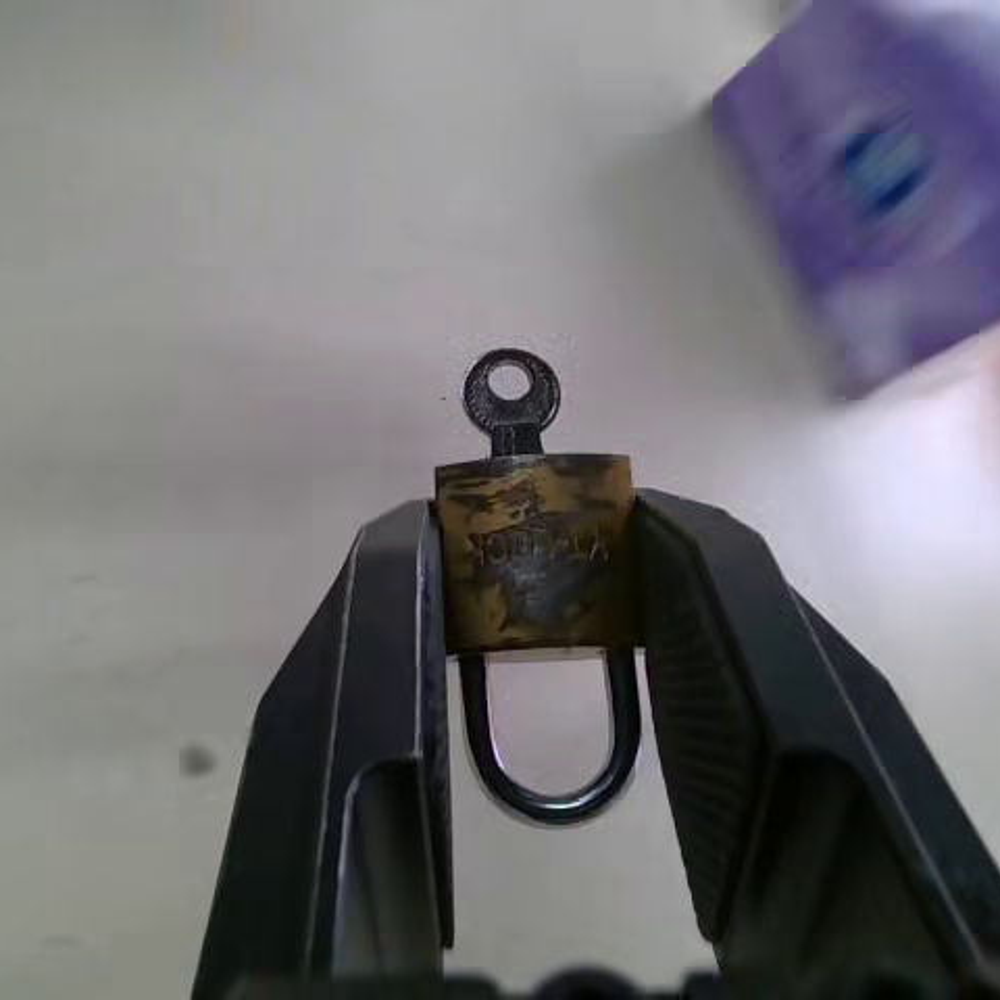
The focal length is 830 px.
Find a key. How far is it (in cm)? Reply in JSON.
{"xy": [509, 398], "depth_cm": 10.7}
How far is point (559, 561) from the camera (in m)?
0.093
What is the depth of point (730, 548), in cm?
7.8
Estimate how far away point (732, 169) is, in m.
0.260
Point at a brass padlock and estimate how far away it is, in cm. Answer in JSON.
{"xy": [534, 551], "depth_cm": 9.3}
